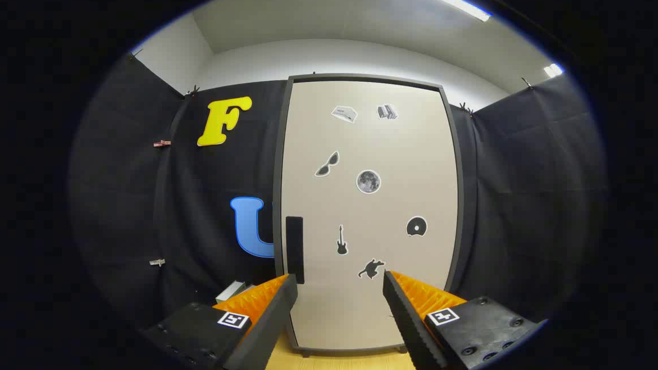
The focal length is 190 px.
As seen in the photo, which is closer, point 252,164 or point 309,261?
point 309,261

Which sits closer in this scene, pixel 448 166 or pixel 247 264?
pixel 448 166

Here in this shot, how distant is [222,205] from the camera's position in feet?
2.427

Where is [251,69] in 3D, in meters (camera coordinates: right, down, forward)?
(-0.486, -0.822, 0.861)

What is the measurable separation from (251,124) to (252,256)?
0.691m

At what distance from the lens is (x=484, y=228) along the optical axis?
755mm

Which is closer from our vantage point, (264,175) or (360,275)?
(360,275)

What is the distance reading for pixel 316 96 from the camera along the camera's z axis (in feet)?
1.167

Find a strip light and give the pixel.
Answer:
(451, 0)

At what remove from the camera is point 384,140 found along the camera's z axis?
333 mm

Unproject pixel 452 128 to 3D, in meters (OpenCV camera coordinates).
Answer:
(0.264, -0.145, 0.321)

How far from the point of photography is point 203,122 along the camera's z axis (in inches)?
30.15

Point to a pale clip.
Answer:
(157, 262)

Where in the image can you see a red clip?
(162,143)

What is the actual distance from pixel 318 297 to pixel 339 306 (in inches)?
1.98

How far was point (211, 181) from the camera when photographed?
74.4 centimetres

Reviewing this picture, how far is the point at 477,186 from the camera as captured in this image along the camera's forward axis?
840mm

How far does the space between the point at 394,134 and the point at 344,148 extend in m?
0.104

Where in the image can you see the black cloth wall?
[517, 211]

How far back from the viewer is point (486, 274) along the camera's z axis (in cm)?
64.6

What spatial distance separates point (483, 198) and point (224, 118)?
1.478 m
